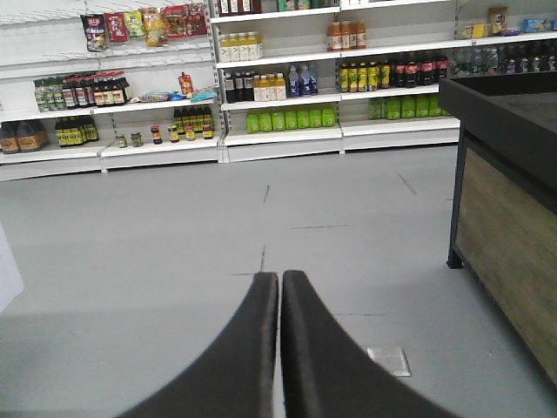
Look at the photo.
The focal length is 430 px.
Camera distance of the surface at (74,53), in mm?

3364

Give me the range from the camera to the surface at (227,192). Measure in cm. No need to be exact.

274

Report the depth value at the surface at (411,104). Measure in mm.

3322

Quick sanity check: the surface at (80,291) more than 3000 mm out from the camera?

Nope

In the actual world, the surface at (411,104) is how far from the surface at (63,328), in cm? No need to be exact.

277

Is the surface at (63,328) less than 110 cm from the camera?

Nope

